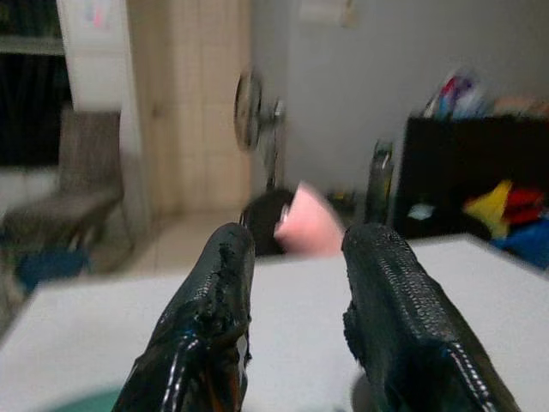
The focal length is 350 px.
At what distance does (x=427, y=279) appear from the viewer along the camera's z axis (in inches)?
2.63

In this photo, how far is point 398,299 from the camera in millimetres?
63

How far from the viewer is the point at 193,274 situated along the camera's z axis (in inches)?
2.79

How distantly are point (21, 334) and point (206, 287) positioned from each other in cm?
44.6

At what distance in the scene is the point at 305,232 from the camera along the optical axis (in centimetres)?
82.5

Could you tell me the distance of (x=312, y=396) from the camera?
305 millimetres

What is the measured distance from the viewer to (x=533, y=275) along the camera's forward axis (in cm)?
53.4

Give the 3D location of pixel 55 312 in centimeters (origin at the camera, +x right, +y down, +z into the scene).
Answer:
(-27.1, 13.6, 42.8)

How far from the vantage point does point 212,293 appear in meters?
0.065

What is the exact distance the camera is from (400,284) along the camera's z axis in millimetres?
66

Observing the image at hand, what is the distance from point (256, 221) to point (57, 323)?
460 millimetres

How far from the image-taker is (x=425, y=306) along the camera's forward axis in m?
0.060

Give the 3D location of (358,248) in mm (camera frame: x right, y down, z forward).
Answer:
(20, 11, 82)

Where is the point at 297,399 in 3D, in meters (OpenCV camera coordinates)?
(0.020, 0.172, 0.303)
